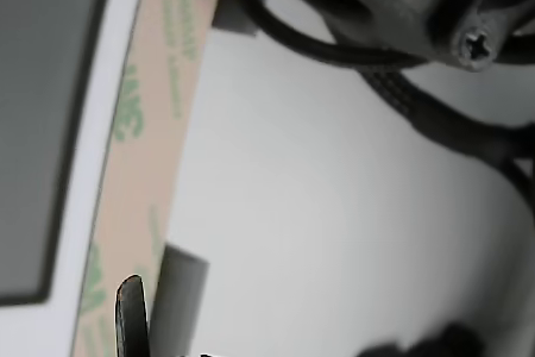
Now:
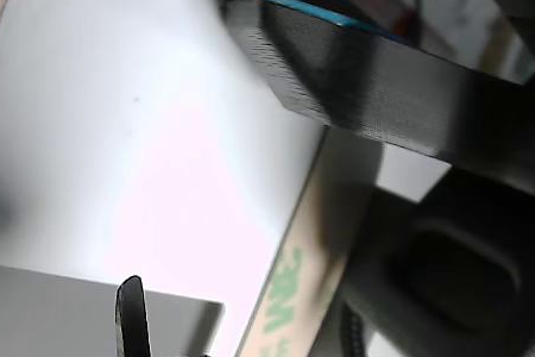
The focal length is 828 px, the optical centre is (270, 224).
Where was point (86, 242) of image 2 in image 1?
out of view
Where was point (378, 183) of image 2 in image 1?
out of view
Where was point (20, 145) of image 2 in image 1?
out of view
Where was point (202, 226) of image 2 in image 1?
out of view
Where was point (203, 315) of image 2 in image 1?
out of view
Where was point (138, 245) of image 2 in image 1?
out of view
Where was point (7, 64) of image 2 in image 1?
out of view
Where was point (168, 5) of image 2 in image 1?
out of view
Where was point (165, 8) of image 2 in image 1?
out of view
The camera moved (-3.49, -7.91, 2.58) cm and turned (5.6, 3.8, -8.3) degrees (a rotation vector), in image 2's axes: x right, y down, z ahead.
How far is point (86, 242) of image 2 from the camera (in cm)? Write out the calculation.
Match in image 1: out of view, so can't triangulate
Estimated depth ≈ 15.6 cm
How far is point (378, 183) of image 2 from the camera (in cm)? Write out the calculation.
Match in image 1: out of view, so can't triangulate
Estimated depth ≈ 23.3 cm
